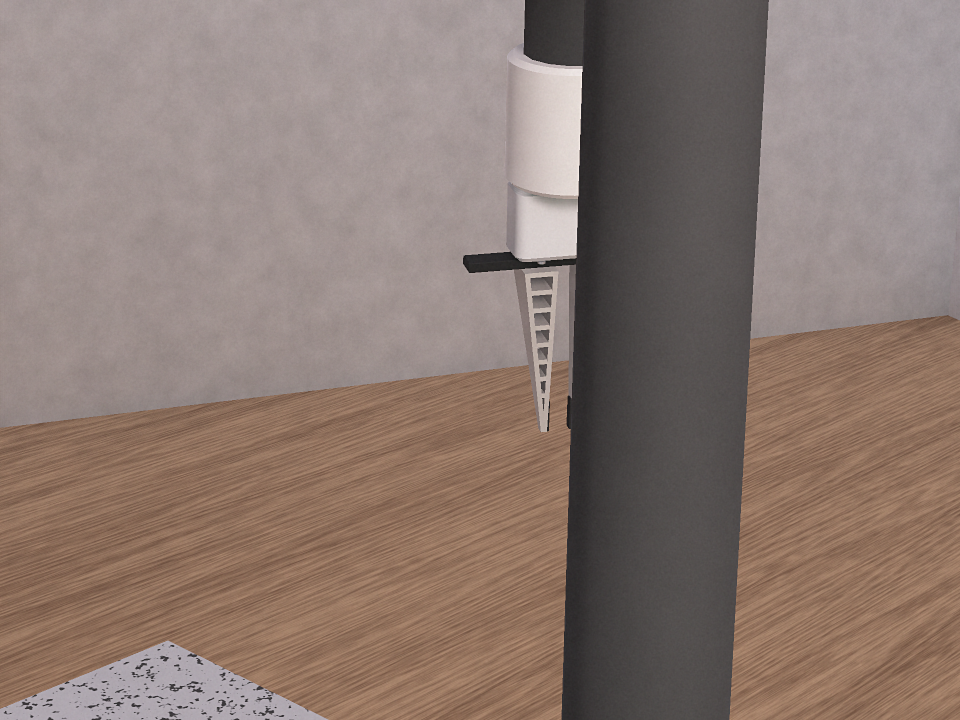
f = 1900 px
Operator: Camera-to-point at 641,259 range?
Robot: 55.3 centimeters.
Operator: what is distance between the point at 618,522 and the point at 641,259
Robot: 8.1 centimeters.
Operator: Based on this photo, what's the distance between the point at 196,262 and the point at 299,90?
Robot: 37.4 centimeters.
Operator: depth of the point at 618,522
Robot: 57.4 centimeters.
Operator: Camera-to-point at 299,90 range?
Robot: 354.2 centimeters.
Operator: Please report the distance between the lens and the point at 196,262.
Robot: 355.9 centimeters.
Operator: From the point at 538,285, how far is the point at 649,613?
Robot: 53.9 centimeters.
